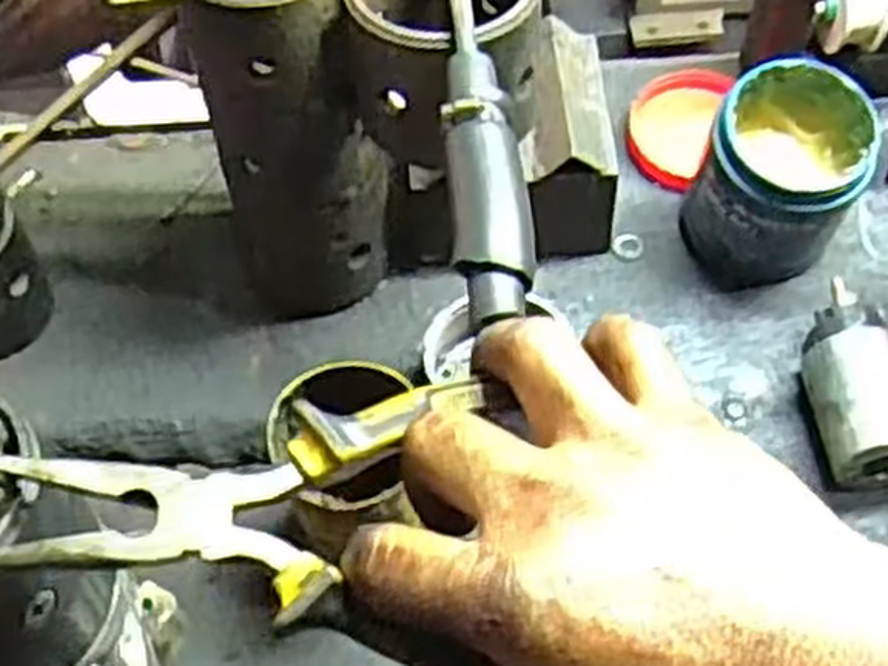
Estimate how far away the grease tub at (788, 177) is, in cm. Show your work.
Opposite edges: (842, 71), (707, 275)
Real size: about 14.3 cm
Size in pixels = sqrt((842 - 707)^2 + (275 - 71)^2) = 245 px
Focal length: about 1160 px
Distance = focal length * real size / size in pixels = 1160 * 14.3 / 245 = 67.7 cm
